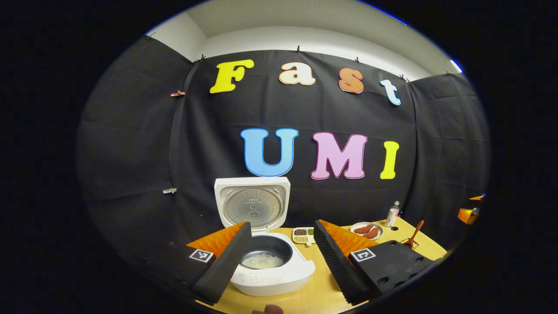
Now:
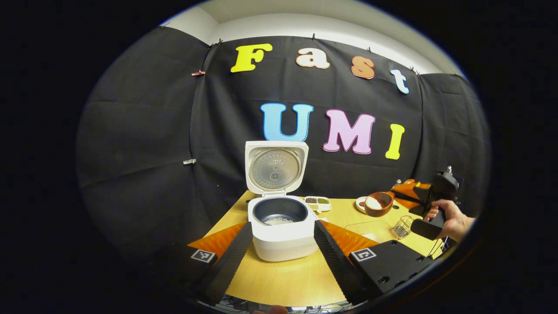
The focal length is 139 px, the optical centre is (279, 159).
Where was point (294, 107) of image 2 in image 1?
[278, 132]
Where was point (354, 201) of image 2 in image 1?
[348, 230]
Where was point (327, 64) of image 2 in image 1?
[312, 80]
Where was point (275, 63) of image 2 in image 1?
[257, 82]
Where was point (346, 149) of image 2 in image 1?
[337, 175]
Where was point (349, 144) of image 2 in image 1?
[340, 169]
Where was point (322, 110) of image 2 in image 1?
[308, 134]
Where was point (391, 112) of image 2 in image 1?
[383, 128]
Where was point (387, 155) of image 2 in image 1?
[382, 176]
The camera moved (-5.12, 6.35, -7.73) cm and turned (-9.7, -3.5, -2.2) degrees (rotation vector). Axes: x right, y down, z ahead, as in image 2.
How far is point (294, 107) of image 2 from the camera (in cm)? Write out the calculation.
In image 1: (278, 132)
Lens distortion: too large to triangulate
Depth ≈ 81.0 cm
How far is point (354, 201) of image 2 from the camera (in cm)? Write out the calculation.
In image 1: (348, 230)
Lens distortion: too large to triangulate
Depth ≈ 77.5 cm
